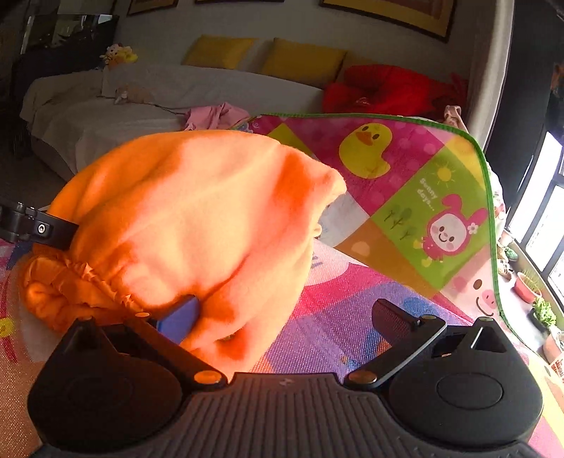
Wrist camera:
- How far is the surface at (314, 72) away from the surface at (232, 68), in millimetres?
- 471 millimetres
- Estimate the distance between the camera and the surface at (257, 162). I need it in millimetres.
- 170 millimetres
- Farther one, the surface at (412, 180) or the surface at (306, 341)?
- The surface at (412, 180)
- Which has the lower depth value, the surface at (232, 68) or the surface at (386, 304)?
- The surface at (386, 304)
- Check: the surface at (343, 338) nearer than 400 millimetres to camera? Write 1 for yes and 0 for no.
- 1
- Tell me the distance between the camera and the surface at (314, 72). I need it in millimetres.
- 1050 millimetres
